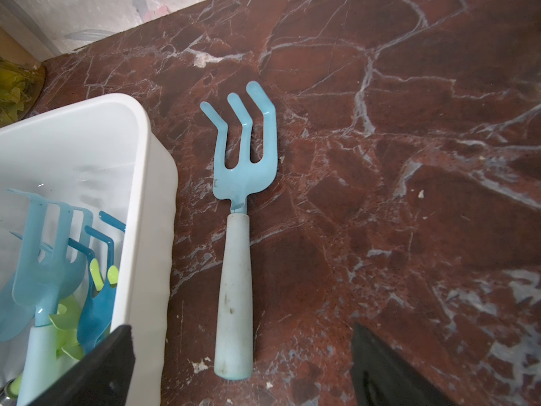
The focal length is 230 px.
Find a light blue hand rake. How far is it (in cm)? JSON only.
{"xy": [236, 182], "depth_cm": 20.0}
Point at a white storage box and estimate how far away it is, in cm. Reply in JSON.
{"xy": [83, 154], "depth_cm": 23.9}
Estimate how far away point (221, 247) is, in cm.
19.3
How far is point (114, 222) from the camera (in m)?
0.190
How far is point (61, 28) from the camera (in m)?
0.389
